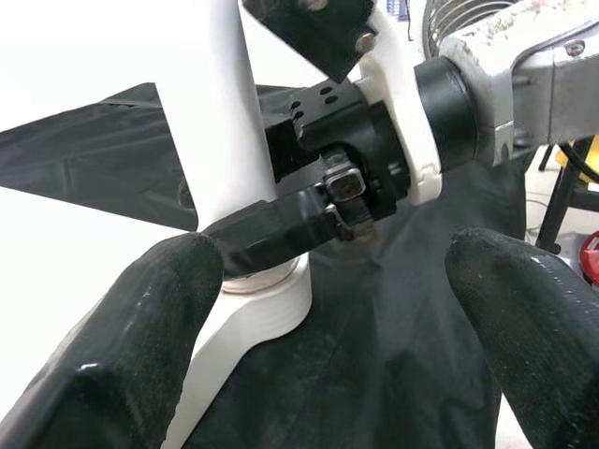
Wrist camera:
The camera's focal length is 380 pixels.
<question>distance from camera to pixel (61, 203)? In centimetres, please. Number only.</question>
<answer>32.3</answer>
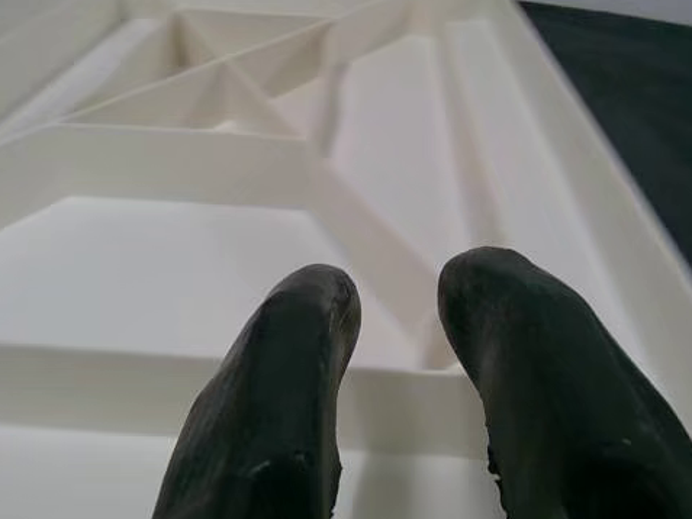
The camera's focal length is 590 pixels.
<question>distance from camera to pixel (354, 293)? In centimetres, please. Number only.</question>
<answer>10.8</answer>
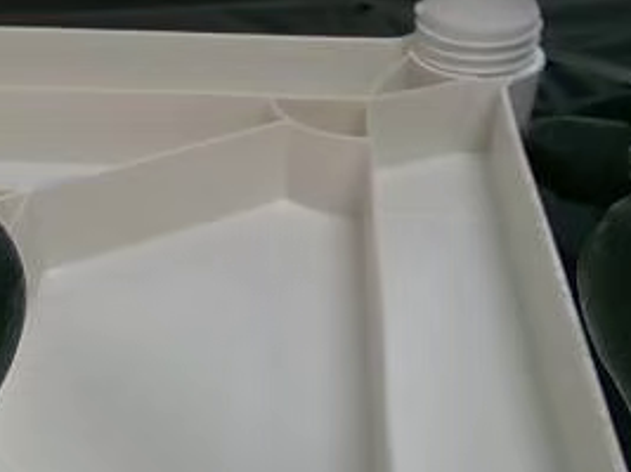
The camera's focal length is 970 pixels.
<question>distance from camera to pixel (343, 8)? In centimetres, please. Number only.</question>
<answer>50.6</answer>
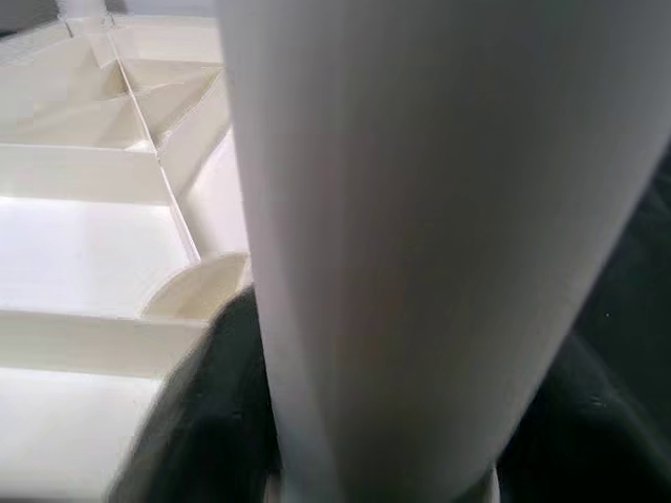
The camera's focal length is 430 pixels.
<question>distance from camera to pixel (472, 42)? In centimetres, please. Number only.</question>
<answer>4.0</answer>
